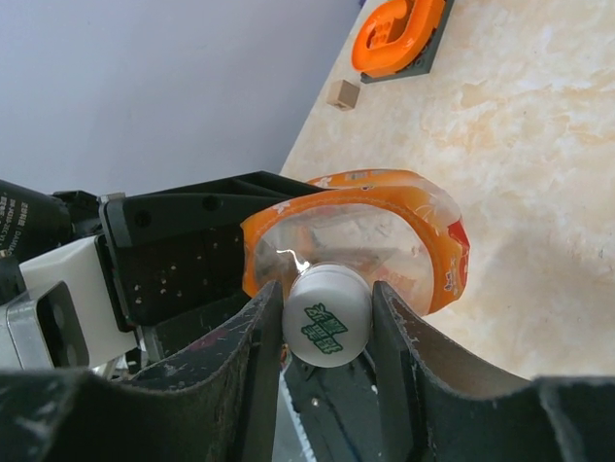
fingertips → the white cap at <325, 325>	0.7 inches
